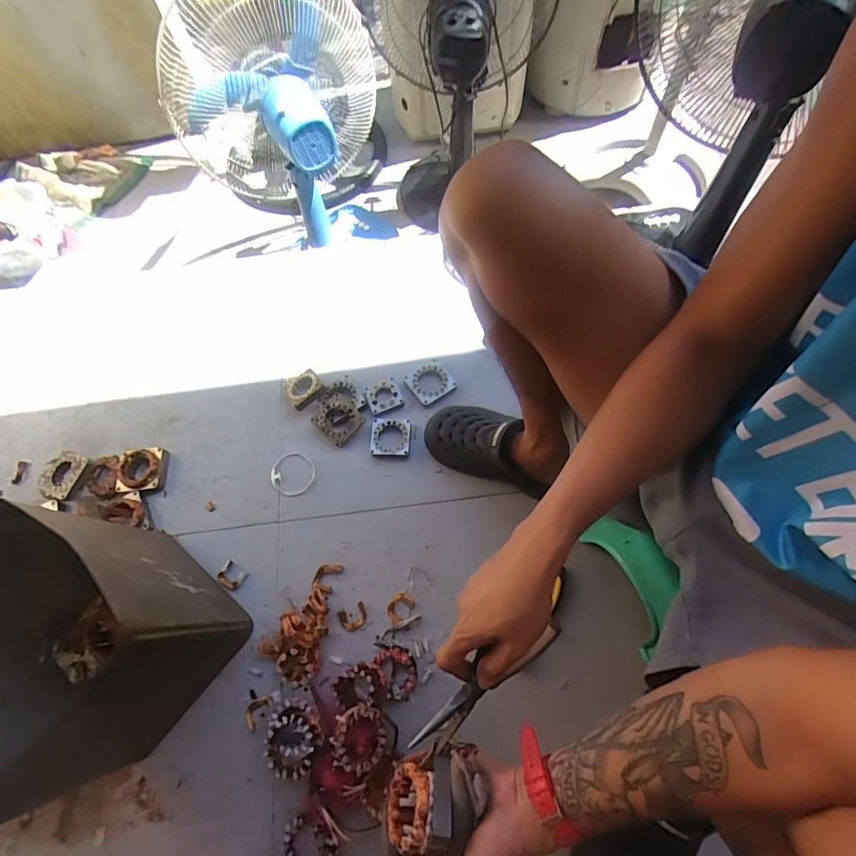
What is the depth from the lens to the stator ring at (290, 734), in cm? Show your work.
Edges: (295, 698), (295, 780)
Physical size across the view ≈ 10.5 cm
Apparent size = 780 - 698 = 82 px
Focal length ≈ 450 px
Depth = focal length · physical size / apparent size = 450 · 10.5 / 82 = 57.6 cm
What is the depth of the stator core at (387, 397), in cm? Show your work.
Edges: (367, 404), (400, 390)
Physical size across the view ≈ 6.4 cm
Apparent size = √((400 - 367)² + (404 - 390)²) = 36 px
Depth = focal length · physical size / apparent size = 450 · 6.4 / 36 = 80.0 cm
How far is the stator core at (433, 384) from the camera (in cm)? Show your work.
Edges: (413, 395), (447, 370)
Physical size across the view ≈ 7.6 cm
Apparent size = √((447 - 413)² + (395 - 370)²) = 42 px
Depth = focal length · physical size / apparent size = 450 · 7.6 / 42 = 81.4 cm
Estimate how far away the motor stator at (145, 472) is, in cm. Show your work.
Edges: (117, 469), (167, 469)
Physical size across the view ≈ 8.7 cm
Apparent size = 167 - 117 = 50 px
Depth = focal length · physical size / apparent size = 450 · 8.7 / 50 = 78.3 cm
